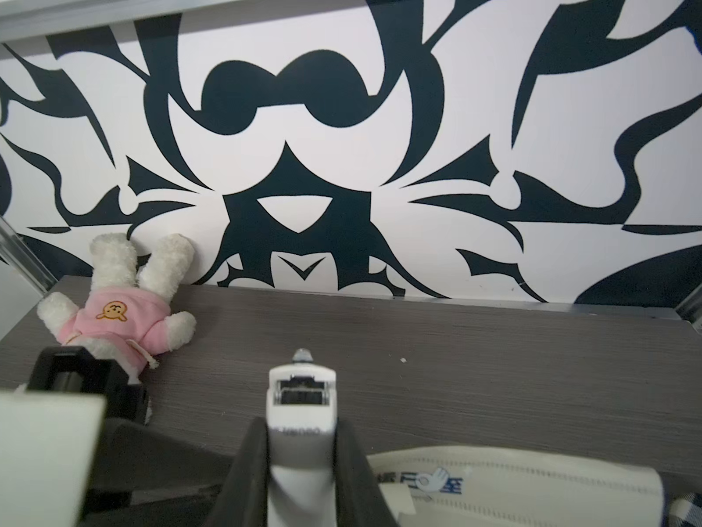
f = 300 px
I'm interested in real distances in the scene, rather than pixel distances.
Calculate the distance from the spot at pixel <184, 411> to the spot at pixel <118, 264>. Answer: Roughly 25.9 centimeters.
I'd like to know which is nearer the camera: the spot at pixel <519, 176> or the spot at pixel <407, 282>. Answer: The spot at pixel <519, 176>, I think.
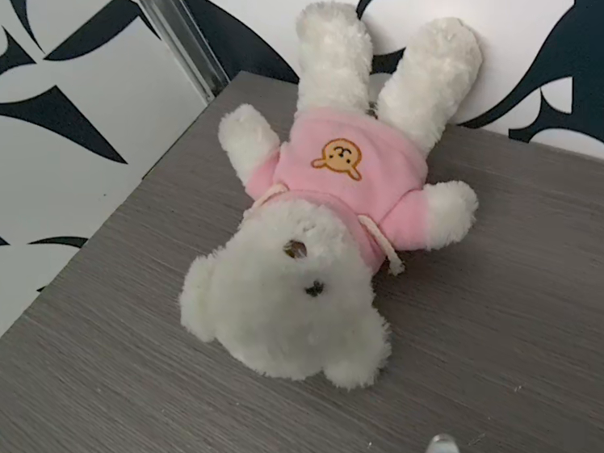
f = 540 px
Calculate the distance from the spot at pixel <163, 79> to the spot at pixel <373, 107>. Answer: Roughly 34.7 centimeters.
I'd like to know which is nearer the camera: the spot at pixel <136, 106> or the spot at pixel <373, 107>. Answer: The spot at pixel <373, 107>, I think.
